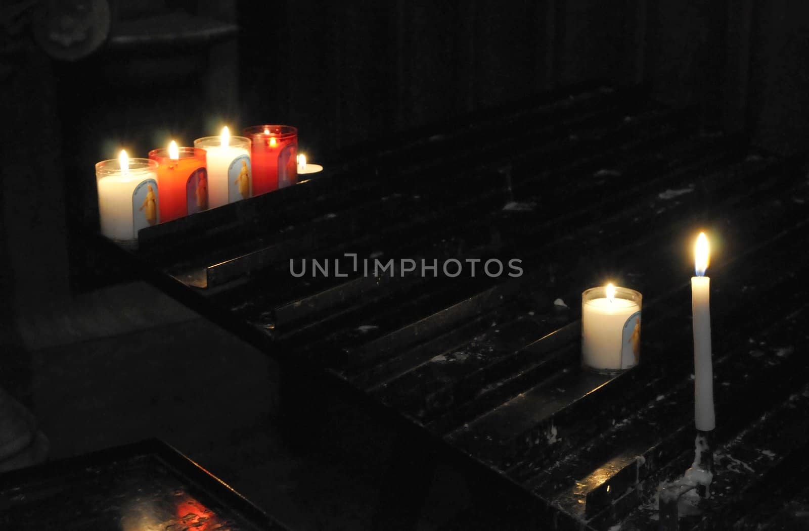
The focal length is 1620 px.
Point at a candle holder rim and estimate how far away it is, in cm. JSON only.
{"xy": [116, 165], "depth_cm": 160.5}
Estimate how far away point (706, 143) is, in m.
1.798
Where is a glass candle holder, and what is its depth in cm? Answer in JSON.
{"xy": [127, 198], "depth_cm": 155.0}
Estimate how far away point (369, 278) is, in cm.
144.6
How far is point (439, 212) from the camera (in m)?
1.590
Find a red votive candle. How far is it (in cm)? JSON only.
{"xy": [180, 180], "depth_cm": 160.5}
